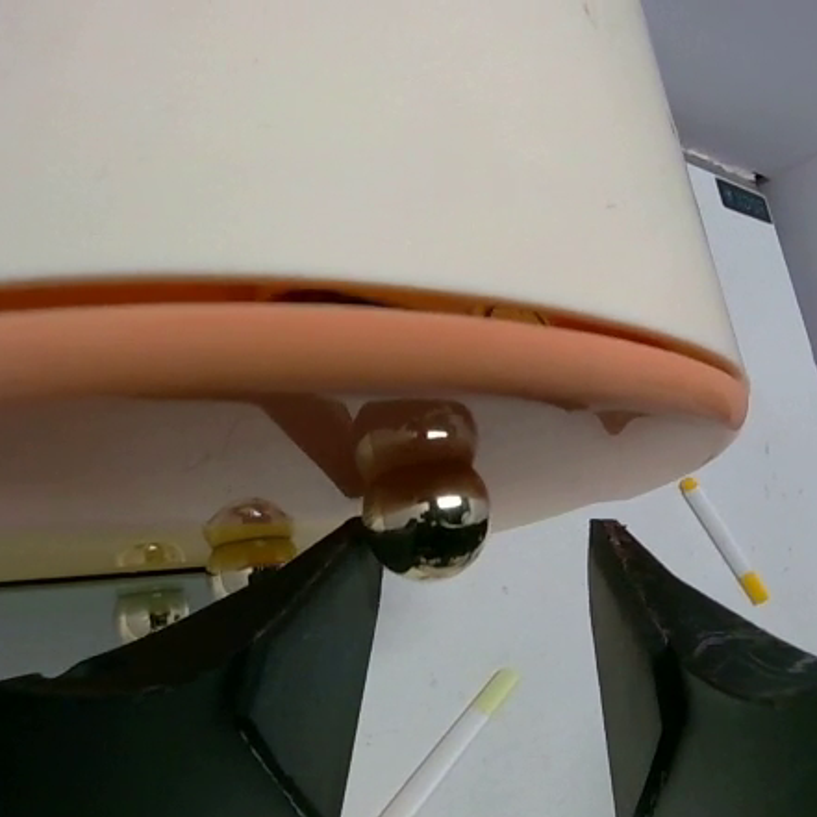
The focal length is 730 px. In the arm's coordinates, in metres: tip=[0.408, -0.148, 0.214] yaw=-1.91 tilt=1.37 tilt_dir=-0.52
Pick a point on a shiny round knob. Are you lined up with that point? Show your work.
Shiny round knob: at (425, 514)
Going straight down, the gripper lands at: (154, 644)
Error right in the picture ≈ -0.028 m (measured in the arm's xy plane; from this camera angle, the point appears right of the landing spot)
Error up in the picture ≈ -0.008 m (measured in the arm's xy plane; from this camera angle, the point appears above the landing spot)
Picture right, in the arm's axes = (cos(yaw), sin(yaw)) = (cos(-1.91), sin(-1.91)) = (-0.333, -0.943)
Picture up, in the arm's axes = (-sin(yaw), cos(yaw)) = (0.943, -0.333)
Move = error right * picture right + error up * picture up = -0.028 * (-0.333, -0.943) + (-0.008) * (0.943, -0.333) = (0.002, 0.029) m
New position = tip + move = (0.408, -0.148) + (0.002, 0.029) = (0.410, -0.119) m
Length of the move = sqrt(0.002^2 + 0.029^2) = 0.029 m
Lined up (within 0.02 m)? 0.029 >= 0.02, so no
